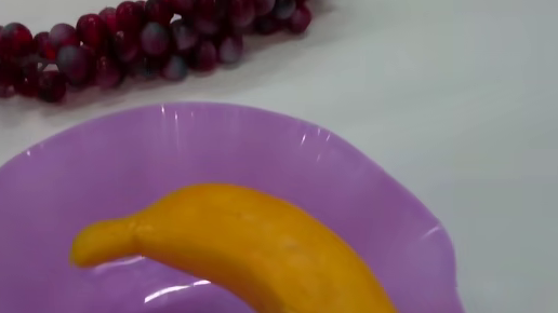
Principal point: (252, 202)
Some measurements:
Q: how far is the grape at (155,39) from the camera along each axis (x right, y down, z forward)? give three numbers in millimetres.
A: (-59, -100, 401)
